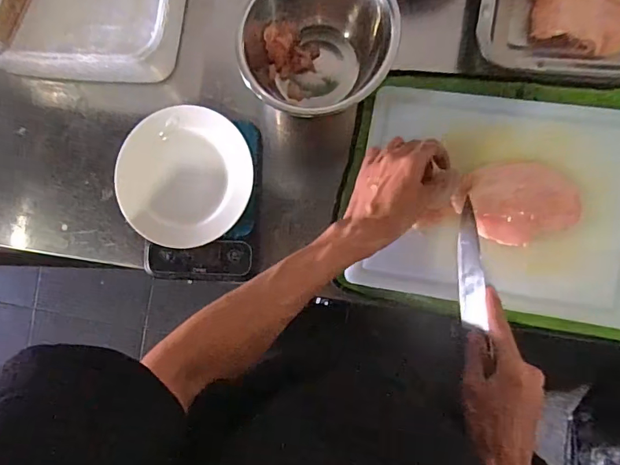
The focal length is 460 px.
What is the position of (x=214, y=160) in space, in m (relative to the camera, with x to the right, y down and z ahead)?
(-0.118, -0.085, 0.553)

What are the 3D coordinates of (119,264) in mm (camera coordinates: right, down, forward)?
(-267, 45, 607)

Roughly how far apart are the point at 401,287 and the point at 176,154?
12.46 inches

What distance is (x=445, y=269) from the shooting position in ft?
1.818

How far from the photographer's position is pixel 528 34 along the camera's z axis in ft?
1.977

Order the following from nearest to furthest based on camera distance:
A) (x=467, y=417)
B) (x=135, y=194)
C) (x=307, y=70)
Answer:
(x=467, y=417) < (x=135, y=194) < (x=307, y=70)

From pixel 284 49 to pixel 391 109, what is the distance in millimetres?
151

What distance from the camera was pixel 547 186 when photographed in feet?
1.787

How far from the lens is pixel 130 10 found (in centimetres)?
53.3

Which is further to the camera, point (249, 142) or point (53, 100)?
point (53, 100)

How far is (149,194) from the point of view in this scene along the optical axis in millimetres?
549

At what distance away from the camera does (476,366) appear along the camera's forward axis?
0.474 metres

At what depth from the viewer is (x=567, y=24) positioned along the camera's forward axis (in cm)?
58.2

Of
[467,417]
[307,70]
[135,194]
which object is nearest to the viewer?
[467,417]

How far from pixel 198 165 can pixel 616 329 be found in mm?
516

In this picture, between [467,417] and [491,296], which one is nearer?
[467,417]

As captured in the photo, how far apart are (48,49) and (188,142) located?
0.203 m

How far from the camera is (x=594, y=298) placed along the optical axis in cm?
55.8

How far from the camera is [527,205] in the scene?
54.7 cm

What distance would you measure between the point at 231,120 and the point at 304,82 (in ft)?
0.398

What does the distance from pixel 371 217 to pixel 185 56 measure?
40.2 centimetres

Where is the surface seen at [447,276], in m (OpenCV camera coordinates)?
(0.155, 0.054, 0.552)

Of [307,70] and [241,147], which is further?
[307,70]
